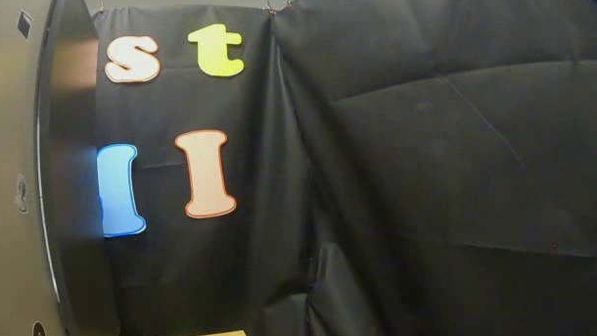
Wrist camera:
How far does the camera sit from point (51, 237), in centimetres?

Somewhere near 28.3cm.

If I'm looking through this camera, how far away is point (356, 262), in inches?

About 29.8in from the camera.

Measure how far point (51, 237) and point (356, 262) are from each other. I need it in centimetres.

Looks like 68.0cm.

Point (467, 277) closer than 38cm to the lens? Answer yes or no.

No

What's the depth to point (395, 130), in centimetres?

65.5cm or so.

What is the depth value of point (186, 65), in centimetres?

The depth is 93.1cm.

